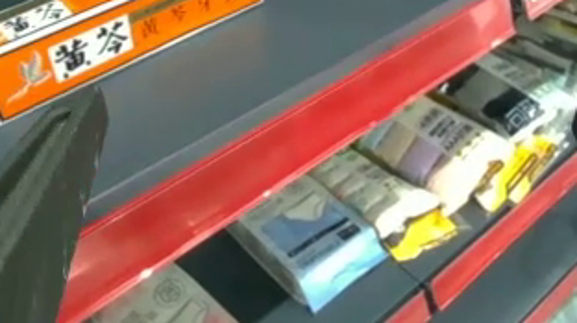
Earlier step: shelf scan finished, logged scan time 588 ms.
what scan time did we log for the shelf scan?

The logged scan time was 588 ms.

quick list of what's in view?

orange box with Chinese text, soft packets, shelves with red edges, dark gripper finger

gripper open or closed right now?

The gripper looks open.

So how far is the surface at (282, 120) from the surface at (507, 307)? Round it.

97 cm

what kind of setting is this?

store-style shelving

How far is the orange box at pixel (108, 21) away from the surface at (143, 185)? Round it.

10 cm

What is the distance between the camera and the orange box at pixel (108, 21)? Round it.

34 cm

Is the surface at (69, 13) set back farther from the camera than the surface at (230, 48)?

no

